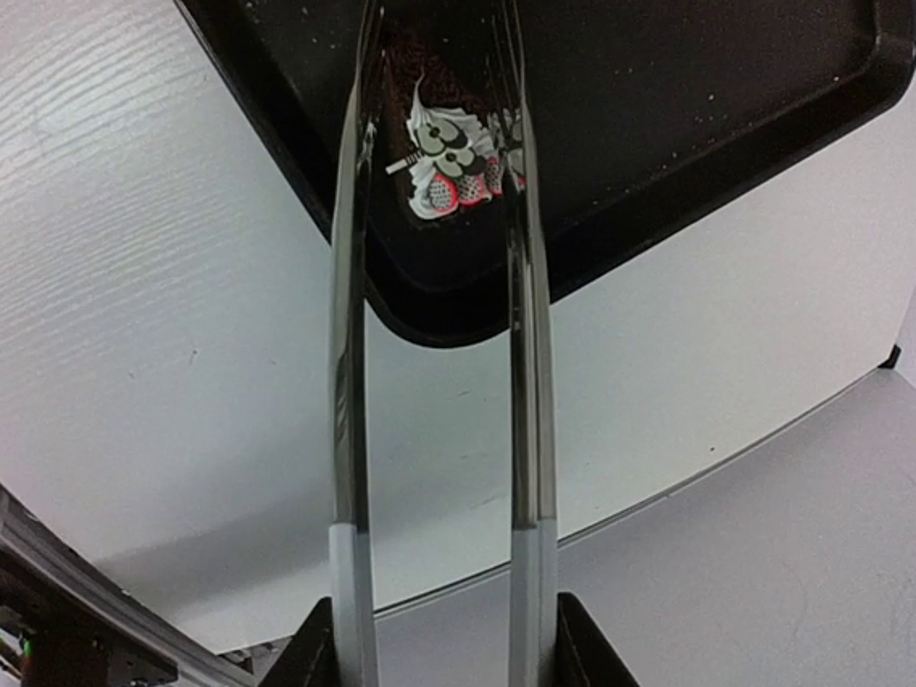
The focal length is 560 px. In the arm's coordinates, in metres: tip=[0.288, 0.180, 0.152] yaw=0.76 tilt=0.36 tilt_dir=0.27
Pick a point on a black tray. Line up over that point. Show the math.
Black tray: at (721, 50)
Spot straight below the gripper: (318, 252)
Gap right in the picture ≈ 0.185 m
Gap up in the picture ≈ 0.080 m
Picture right, in the arm's axes = (cos(yaw), sin(yaw)) = (cos(0.76), sin(0.76)) = (0.725, 0.689)
Picture up, in the arm's axes = (-sin(yaw), cos(yaw)) = (-0.689, 0.725)
Move = gap right * picture right + gap up * picture up = 0.185 * (0.725, 0.689) + 0.080 * (-0.689, 0.725) = (0.079, 0.185) m
New position = tip + move = (0.288, 0.180) + (0.079, 0.185) = (0.367, 0.365) m
Distance to move = sqrt(0.079^2 + 0.185^2) = 0.201 m
Already lined up (within 0.02 m)? 0.201 >= 0.02, so no
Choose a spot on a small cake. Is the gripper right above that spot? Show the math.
Small cake: at (450, 163)
Spot straight below the gripper: (318, 252)
Gap right in the picture ≈ 0.043 m
Gap up in the picture ≈ 0.042 m
Picture right, in the arm's axes = (cos(yaw), sin(yaw)) = (cos(0.76), sin(0.76)) = (0.725, 0.689)
Picture up, in the arm's axes = (-sin(yaw), cos(yaw)) = (-0.689, 0.725)
Move = gap right * picture right + gap up * picture up = 0.043 * (0.725, 0.689) + 0.042 * (-0.689, 0.725) = (0.002, 0.060) m
New position = tip + move = (0.288, 0.180) + (0.002, 0.060) = (0.290, 0.240) m
Distance to move = sqrt(0.002^2 + 0.060^2) = 0.060 m
Lined up (within 0.02 m)? 0.060 >= 0.02, so no
